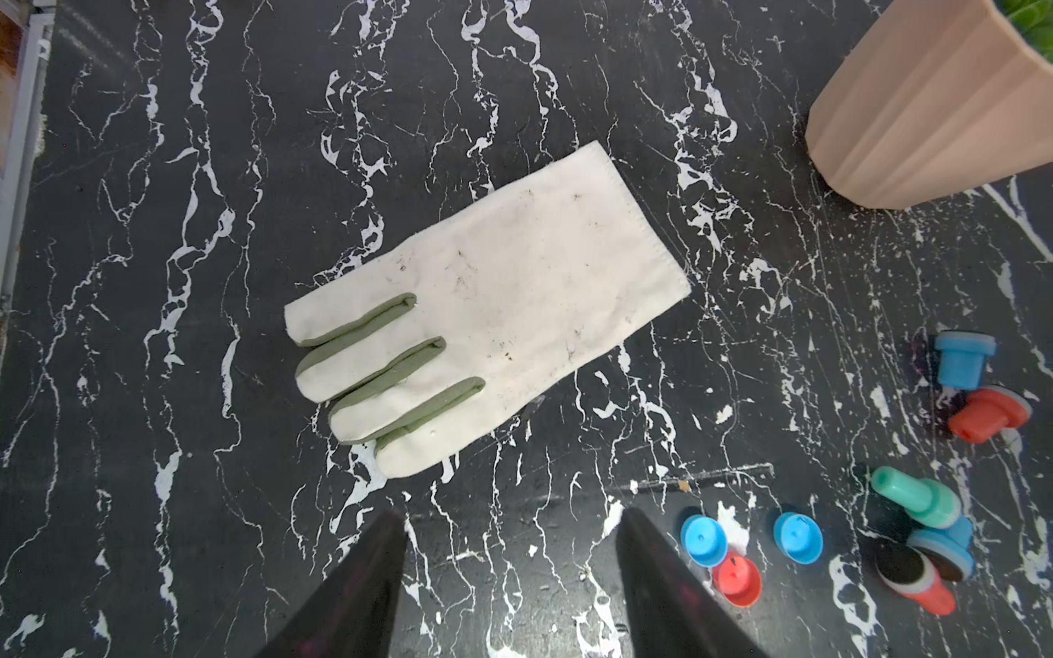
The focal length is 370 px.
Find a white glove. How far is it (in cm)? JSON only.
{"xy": [513, 291], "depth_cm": 25.2}
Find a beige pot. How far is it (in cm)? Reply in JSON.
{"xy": [930, 117], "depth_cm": 20.6}
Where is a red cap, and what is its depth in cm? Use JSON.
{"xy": [736, 574], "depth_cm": 22.8}
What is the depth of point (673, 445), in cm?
24.4
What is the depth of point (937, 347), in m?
0.257
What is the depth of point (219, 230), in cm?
26.3
